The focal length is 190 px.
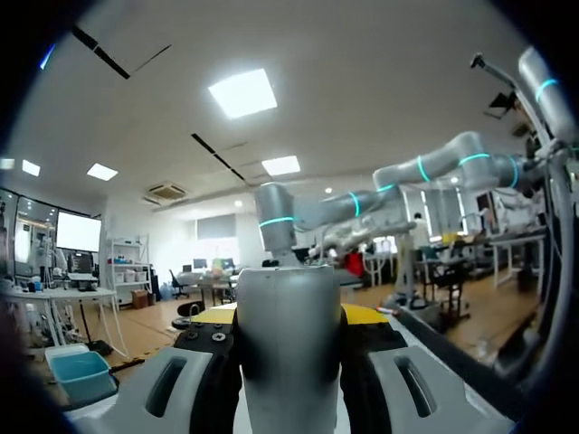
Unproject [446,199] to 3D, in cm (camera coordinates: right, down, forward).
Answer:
(372.9, -60.0, 358.2)

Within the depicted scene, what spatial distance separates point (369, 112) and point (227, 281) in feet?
9.185

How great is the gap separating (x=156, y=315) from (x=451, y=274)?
4.738 m

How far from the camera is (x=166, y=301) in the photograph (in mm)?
3745

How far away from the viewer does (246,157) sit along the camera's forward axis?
9.760 feet

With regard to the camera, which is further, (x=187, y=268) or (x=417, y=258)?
(x=187, y=268)

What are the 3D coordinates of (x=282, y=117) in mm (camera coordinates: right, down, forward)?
(-144, -1326, 2138)

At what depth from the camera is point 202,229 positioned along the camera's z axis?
5.145 metres

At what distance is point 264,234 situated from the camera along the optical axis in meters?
0.532

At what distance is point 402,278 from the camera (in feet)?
6.416

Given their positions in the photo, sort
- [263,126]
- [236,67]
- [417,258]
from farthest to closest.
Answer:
[263,126], [417,258], [236,67]

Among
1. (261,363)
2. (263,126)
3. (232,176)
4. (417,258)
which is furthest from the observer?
(232,176)

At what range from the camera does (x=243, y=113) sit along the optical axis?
186.6 centimetres

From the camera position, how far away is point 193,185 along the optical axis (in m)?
3.639

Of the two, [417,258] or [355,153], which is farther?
[355,153]

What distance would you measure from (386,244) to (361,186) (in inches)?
62.82

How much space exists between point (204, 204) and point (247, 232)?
135.8 cm

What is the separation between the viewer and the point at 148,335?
1.681m

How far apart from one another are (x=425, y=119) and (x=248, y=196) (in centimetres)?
398.4

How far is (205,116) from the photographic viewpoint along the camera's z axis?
5.997 ft

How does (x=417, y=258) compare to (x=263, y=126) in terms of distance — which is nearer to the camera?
(x=417, y=258)

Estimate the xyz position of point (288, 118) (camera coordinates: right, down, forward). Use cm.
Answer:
(-7.7, -132.3, 215.8)

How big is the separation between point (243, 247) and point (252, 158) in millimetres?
2647
